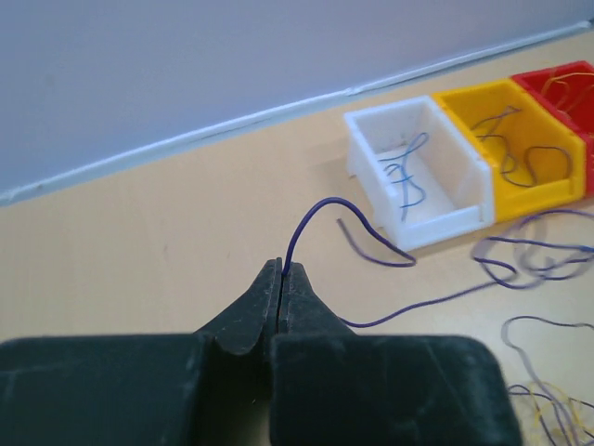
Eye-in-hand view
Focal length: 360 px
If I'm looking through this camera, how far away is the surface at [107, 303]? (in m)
0.404 m.

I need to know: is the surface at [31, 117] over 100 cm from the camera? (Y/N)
N.

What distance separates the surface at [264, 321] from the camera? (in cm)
8.5 cm.

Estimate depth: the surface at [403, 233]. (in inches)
15.2 in.

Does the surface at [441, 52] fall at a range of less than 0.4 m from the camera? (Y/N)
N.

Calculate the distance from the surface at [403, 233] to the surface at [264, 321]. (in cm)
32.5 cm.

